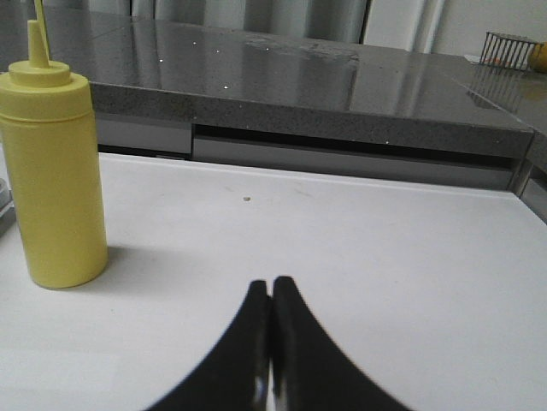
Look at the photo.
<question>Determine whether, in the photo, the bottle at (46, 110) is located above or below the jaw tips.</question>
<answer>Above</answer>
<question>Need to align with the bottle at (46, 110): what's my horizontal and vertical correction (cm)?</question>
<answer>14.9 left, 2.6 up</answer>
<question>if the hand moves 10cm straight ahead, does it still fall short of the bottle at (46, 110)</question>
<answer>Yes</answer>
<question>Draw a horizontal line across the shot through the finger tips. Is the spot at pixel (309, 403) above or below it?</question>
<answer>Below</answer>
